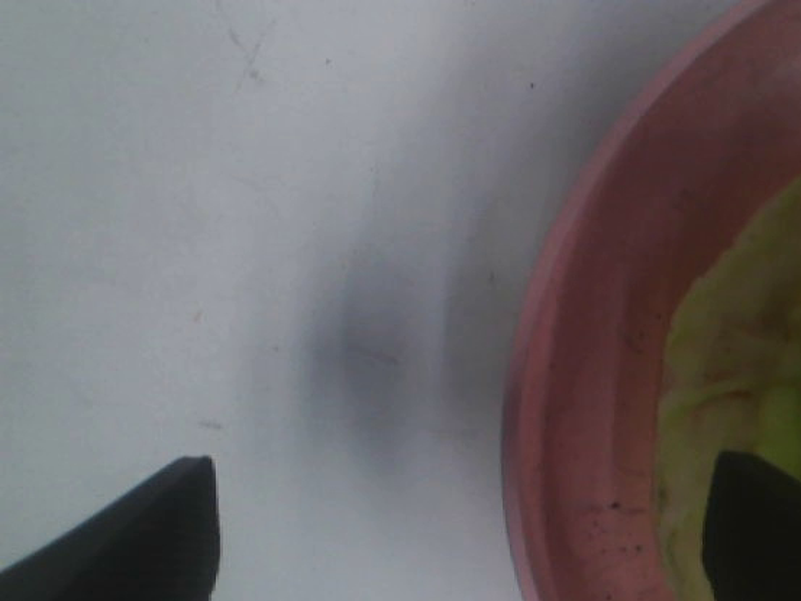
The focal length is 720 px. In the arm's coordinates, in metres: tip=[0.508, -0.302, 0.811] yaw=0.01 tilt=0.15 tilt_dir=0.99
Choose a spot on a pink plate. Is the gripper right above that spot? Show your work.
Pink plate: at (790, 86)
Spot straight below the gripper: (438, 393)
Error right in the image ≈ 0.077 m
Error up in the image ≈ 0.072 m
Image right, in the arm's axes = (cos(yaw), sin(yaw)) = (cos(0.01), sin(0.01)) = (1.000, 0.010)
Image up, in the arm's axes = (-sin(yaw), cos(yaw)) = (-0.010, 1.000)
Move = error right × image right + error up × image up = 0.077 × (1.000, 0.010) + 0.072 × (-0.010, 1.000) = (0.076, 0.073) m
Target = tip + move = (0.508, -0.302) + (0.076, 0.073) = (0.584, -0.229) m
Distance to move = √(0.076² + 0.073²) = 0.105 m
Lined up (within 0.02 m)? 0.105 ≥ 0.02, so no
